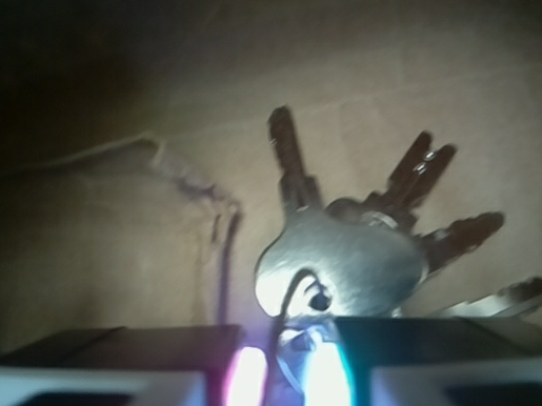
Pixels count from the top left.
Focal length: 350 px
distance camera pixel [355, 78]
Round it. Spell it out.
three inches
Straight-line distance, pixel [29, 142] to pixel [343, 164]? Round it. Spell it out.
three inches
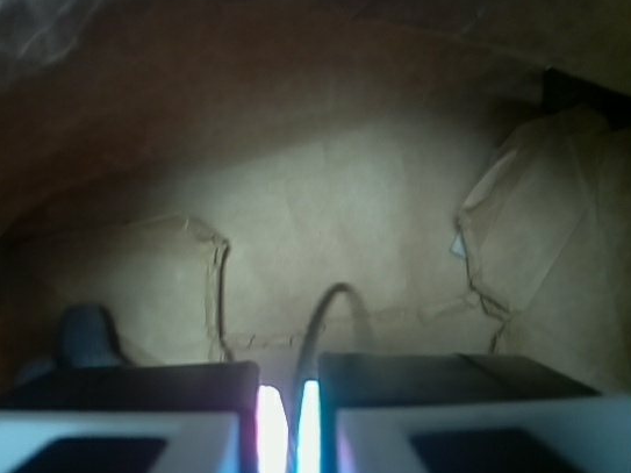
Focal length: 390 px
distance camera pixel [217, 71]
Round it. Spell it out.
five inches
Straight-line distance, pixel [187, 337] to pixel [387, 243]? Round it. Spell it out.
three inches
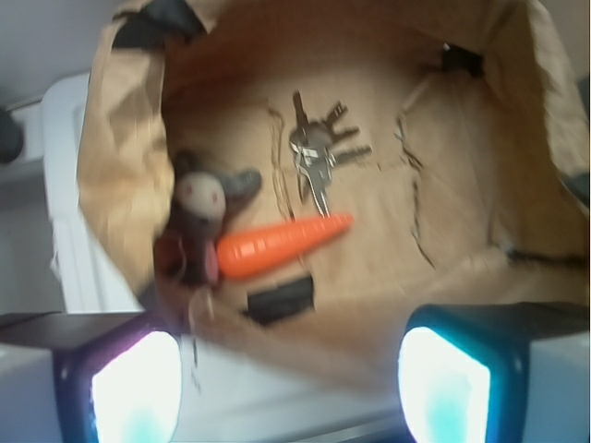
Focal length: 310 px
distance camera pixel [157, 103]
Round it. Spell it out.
five inches
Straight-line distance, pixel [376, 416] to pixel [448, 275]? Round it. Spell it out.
five inches
